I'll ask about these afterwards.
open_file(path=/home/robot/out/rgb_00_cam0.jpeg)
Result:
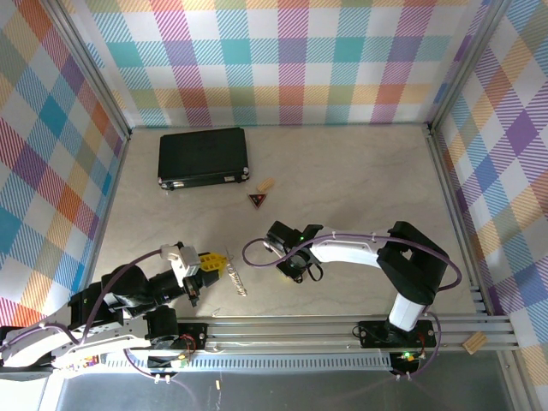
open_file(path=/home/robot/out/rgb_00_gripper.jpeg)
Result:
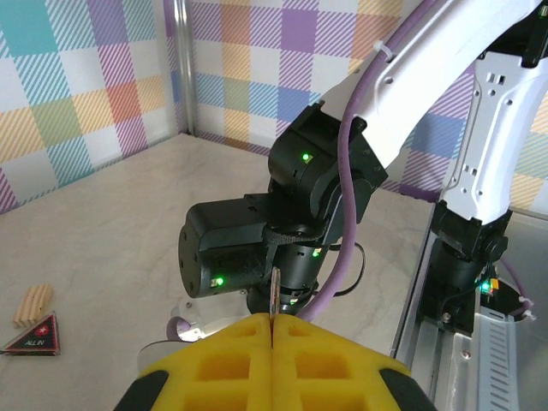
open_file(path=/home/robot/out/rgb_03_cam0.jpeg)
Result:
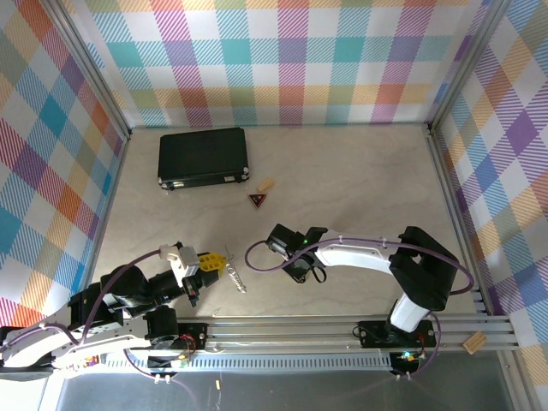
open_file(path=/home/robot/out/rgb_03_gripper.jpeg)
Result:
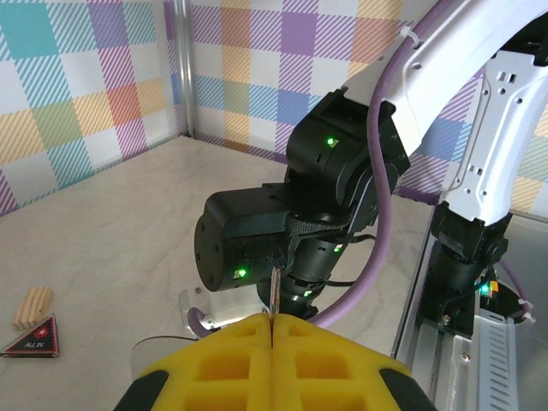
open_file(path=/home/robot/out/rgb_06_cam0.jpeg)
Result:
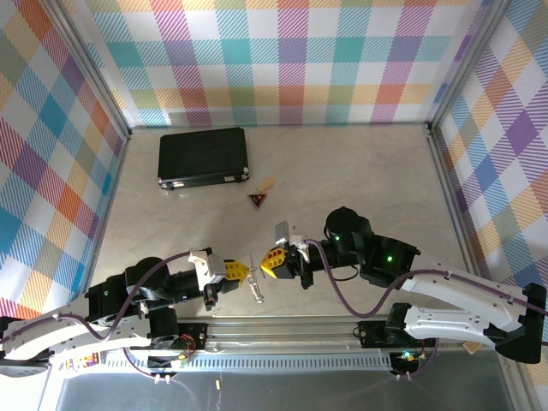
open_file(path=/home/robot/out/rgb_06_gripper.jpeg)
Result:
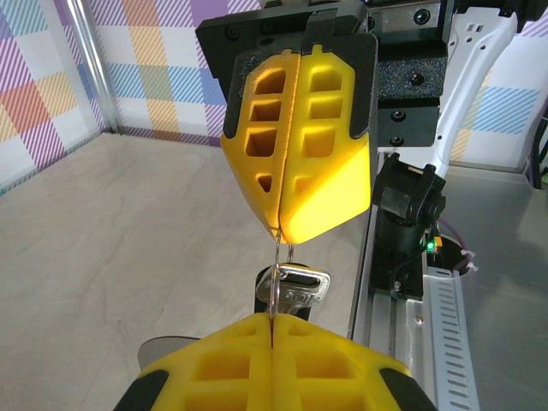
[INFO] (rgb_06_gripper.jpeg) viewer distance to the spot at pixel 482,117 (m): 0.659
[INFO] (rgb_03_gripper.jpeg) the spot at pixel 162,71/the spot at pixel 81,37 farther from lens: spot at pixel 162,71
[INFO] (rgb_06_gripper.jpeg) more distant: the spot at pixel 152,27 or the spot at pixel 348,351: spot at pixel 152,27
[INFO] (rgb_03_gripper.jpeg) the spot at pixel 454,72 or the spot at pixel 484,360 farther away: spot at pixel 484,360
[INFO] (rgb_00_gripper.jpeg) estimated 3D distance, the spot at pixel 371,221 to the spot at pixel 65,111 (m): 0.678
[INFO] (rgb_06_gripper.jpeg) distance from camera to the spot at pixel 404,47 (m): 0.137
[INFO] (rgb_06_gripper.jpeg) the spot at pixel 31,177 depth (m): 0.753
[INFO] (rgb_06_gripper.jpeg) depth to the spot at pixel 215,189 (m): 0.667
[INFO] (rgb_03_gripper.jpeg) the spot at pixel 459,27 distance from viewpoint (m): 0.234
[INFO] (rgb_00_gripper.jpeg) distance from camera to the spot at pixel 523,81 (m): 0.318
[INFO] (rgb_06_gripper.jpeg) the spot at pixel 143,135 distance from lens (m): 0.971
